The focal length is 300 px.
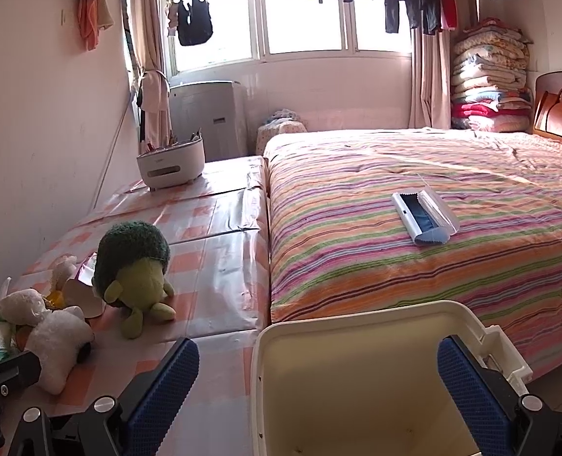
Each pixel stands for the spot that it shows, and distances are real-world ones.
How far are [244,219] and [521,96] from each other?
2.617 meters

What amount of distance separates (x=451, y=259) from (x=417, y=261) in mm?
50

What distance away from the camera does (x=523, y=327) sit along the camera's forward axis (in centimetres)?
36.3

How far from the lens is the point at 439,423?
10.33 inches

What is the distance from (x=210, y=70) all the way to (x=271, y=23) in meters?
0.701

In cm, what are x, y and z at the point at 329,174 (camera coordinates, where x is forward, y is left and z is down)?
(74.9, -12.1, -13.7)

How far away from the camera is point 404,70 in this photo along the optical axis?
2.460 m

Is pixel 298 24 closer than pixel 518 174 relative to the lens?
No

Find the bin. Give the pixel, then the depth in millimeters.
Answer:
[413,316], 266 millimeters

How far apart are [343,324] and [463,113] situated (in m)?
2.692

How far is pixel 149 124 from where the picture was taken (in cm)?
165.4

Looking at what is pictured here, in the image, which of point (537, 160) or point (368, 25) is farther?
point (368, 25)

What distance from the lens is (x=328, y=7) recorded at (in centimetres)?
222.3

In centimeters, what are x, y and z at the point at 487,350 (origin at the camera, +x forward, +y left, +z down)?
(21.4, -19.1, 11.2)

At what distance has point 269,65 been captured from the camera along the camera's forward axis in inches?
96.77

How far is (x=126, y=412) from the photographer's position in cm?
6.4

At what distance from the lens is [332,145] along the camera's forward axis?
111.9cm
